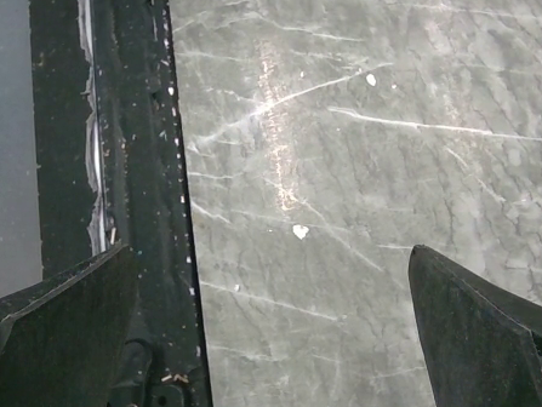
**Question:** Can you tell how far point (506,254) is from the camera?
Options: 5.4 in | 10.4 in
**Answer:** 10.4 in

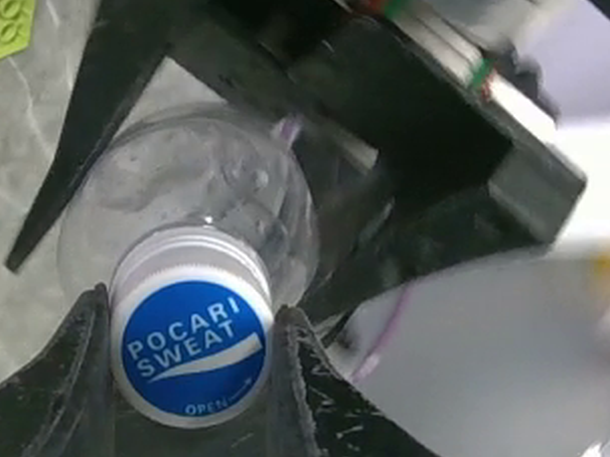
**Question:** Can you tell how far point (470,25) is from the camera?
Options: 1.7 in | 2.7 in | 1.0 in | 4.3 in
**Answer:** 4.3 in

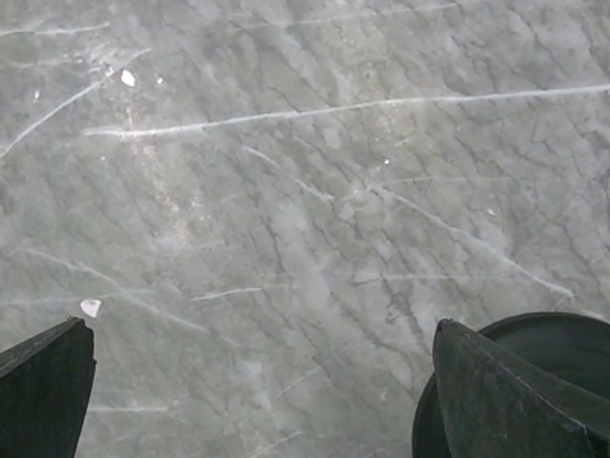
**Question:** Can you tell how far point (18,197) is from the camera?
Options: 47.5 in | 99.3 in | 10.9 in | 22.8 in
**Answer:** 10.9 in

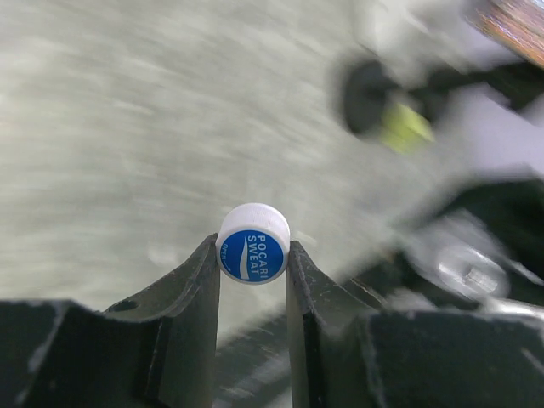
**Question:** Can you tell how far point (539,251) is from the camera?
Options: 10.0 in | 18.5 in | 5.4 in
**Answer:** 10.0 in

